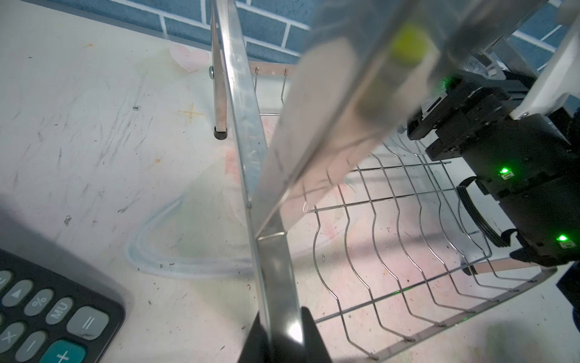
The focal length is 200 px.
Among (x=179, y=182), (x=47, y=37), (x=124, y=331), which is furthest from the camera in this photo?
(x=47, y=37)

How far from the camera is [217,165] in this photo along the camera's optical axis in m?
0.244

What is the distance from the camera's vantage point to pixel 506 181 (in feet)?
0.532

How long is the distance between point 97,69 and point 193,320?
298 mm

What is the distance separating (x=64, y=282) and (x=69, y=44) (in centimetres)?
27.3

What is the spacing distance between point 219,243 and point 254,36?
30.9 centimetres

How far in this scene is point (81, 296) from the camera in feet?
0.514

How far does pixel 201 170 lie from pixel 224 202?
45 millimetres

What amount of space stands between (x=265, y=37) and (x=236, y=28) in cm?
25.6

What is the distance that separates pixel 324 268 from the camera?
0.232m

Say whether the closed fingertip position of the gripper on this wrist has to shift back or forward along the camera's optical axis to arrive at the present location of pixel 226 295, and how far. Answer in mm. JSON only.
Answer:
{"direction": "forward", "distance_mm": 104}

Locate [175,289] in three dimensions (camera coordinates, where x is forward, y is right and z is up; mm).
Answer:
(189, -100, -78)

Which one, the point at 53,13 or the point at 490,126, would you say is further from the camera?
the point at 53,13

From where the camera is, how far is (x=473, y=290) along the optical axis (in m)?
0.278

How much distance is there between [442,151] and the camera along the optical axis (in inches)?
7.69

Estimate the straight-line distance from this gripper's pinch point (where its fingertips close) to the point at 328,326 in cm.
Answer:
14.6

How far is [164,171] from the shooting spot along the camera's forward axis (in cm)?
22.5

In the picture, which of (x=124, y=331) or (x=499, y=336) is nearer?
(x=124, y=331)

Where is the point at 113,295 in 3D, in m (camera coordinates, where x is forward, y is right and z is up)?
(0.175, -0.146, -0.078)

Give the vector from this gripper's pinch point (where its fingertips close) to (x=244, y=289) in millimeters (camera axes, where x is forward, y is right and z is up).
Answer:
(110, -37, -34)

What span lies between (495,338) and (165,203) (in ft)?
1.427

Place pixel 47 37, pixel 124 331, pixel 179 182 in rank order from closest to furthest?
pixel 124 331
pixel 179 182
pixel 47 37

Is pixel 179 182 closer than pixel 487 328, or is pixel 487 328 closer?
pixel 179 182

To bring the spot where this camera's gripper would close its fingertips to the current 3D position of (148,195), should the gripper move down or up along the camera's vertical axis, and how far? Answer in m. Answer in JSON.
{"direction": "up", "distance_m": 0.054}

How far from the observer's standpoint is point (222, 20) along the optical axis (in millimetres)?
120

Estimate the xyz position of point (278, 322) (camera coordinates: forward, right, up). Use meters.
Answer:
(0.070, -0.001, -0.040)

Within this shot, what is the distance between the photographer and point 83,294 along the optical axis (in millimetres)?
158
